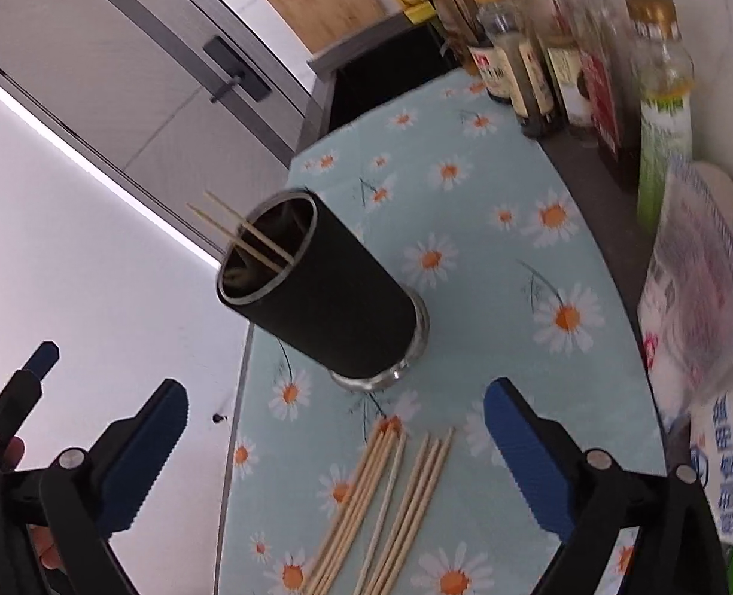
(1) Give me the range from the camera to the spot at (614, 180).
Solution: Approx. 11.6in
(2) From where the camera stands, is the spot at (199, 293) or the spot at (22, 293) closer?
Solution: The spot at (22, 293)
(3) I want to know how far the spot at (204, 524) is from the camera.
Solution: Approx. 50.5in
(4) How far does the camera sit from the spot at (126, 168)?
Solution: Approx. 49.1in
